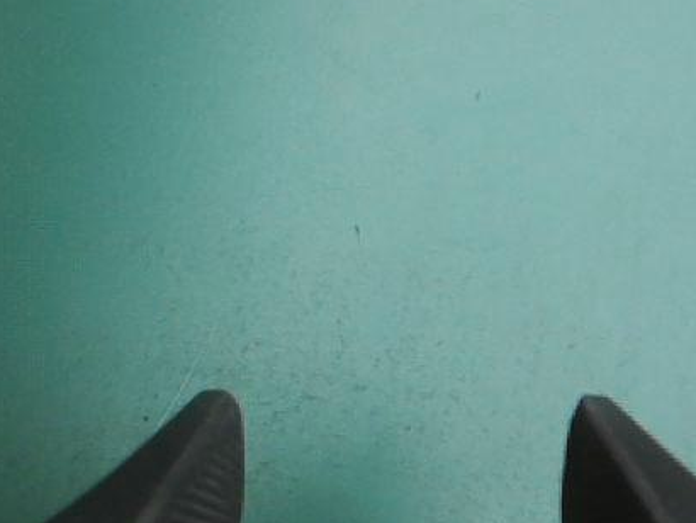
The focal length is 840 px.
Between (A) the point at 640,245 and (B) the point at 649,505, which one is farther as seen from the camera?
(A) the point at 640,245

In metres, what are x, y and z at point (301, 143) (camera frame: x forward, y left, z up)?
(0.375, 0.021, 0.053)

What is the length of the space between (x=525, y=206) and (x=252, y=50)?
0.473 ft

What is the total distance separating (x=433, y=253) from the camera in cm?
36.3

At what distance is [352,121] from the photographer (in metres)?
0.378

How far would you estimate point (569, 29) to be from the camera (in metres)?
0.391

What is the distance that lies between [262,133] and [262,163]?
0.58 inches

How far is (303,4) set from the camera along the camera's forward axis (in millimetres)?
393

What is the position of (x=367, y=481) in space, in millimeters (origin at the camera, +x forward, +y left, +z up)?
(340, -8, -88)

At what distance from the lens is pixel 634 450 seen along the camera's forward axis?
9.9 centimetres

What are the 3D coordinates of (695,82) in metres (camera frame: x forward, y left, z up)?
(0.386, -0.163, 0.084)

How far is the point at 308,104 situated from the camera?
0.380m

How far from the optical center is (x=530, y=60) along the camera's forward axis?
0.387 metres

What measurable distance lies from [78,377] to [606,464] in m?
0.286

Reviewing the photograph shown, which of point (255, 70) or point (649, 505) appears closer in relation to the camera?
point (649, 505)

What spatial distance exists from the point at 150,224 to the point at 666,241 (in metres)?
0.226

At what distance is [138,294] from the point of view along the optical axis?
1.172ft

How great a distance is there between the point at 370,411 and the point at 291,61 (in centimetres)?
16.2

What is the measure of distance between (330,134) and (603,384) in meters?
0.161

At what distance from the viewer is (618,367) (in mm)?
353
